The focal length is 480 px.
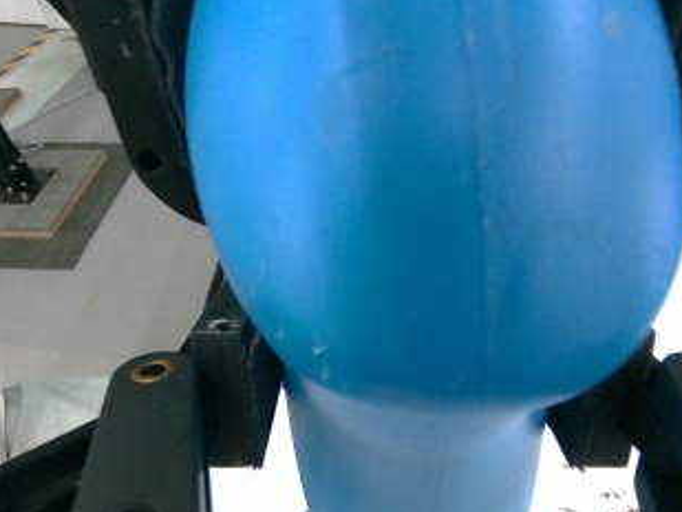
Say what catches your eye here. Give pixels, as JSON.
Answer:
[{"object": "bottle", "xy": [440, 193]}]

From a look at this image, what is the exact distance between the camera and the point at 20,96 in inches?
78.05

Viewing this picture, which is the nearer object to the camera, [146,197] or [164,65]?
[164,65]

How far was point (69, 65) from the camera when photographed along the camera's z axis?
7.192 feet

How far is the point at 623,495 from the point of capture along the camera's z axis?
0.819ft

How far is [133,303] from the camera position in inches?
47.24

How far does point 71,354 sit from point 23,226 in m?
0.524

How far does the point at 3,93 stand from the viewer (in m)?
2.007

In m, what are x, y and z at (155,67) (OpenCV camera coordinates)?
(-0.025, -0.026, 0.066)

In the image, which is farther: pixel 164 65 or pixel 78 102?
pixel 78 102

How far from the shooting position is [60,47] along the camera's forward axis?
2.344m

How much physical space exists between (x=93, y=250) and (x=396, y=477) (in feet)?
4.732

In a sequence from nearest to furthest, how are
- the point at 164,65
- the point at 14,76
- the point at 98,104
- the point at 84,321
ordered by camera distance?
1. the point at 164,65
2. the point at 84,321
3. the point at 98,104
4. the point at 14,76

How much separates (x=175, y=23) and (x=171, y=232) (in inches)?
54.73

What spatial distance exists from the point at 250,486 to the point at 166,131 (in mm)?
238

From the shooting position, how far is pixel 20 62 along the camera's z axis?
2.217 meters

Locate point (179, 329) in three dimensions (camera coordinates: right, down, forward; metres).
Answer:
(-0.377, 0.174, 1.136)

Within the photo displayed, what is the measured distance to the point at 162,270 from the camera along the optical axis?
1276 mm
